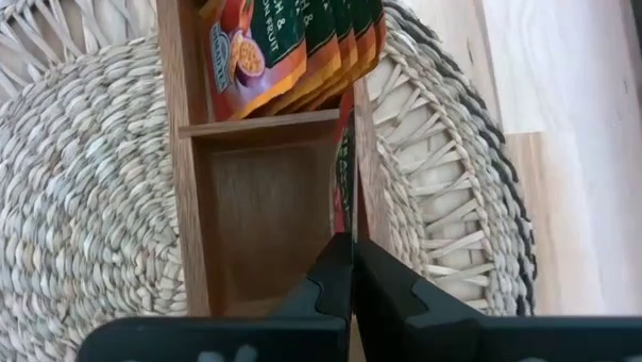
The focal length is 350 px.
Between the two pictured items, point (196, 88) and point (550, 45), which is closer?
point (196, 88)

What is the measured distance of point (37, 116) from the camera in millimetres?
178

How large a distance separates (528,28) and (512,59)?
0.023 m

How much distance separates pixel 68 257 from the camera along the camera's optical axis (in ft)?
0.560

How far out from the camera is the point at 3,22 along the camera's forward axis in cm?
18.1

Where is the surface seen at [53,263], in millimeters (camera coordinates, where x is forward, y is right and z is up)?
(170, -135, -41)

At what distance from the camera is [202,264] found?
5.04 inches

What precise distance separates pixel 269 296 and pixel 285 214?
0.041 metres

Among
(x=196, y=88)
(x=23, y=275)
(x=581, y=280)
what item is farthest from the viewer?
(x=581, y=280)

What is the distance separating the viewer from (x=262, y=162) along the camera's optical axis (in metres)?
0.174

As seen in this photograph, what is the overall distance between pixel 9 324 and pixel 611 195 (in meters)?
0.331

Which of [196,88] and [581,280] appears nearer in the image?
[196,88]

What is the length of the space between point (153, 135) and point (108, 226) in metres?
0.052

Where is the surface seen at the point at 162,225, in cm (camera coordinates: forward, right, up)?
(17.6, -8.2, -2.3)

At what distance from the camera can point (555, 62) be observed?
8.18 inches

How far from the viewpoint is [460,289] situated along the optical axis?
0.612ft

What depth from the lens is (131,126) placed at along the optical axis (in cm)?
18.1
